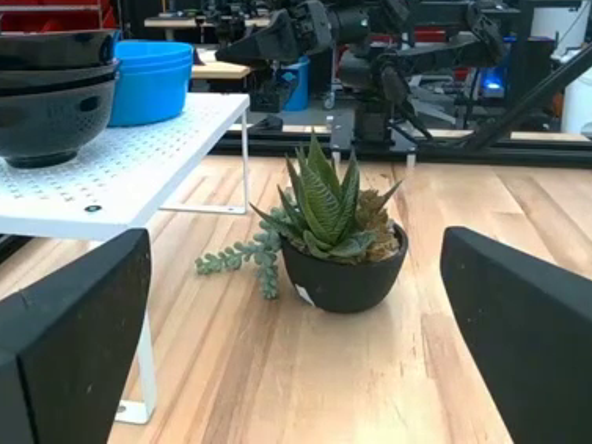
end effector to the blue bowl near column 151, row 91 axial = 34.3 centimeters
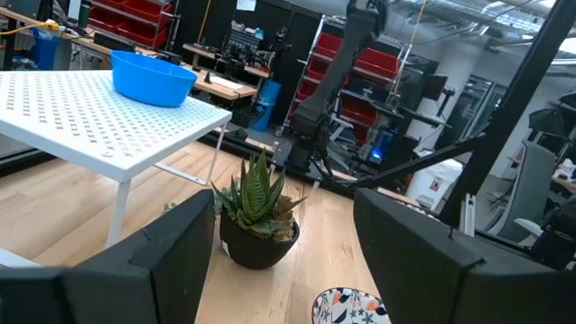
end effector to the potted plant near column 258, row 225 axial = 21.3 centimeters
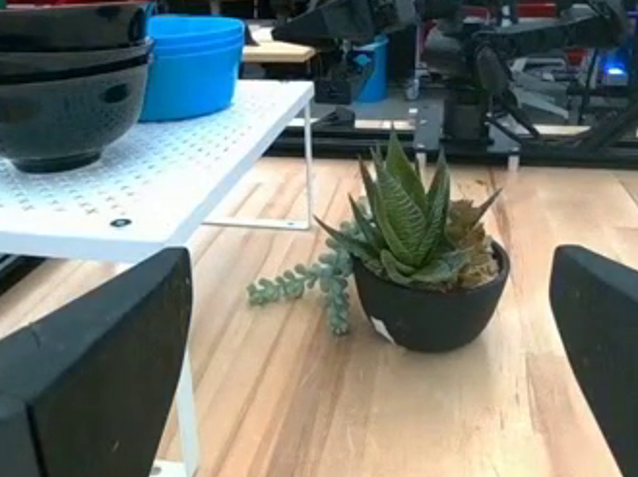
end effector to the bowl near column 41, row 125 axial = 19.7 centimeters
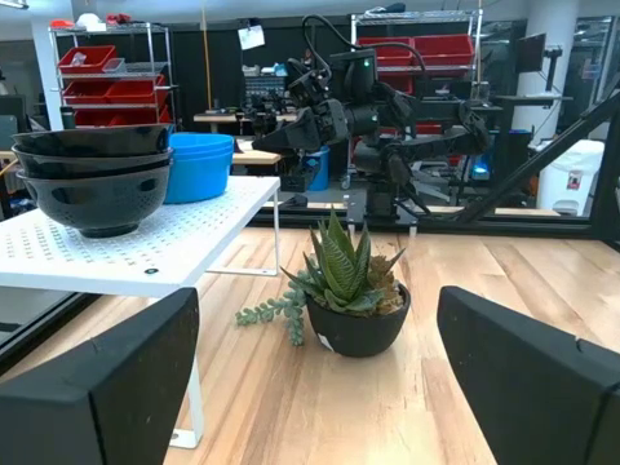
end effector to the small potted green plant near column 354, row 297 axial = 24.1 centimeters
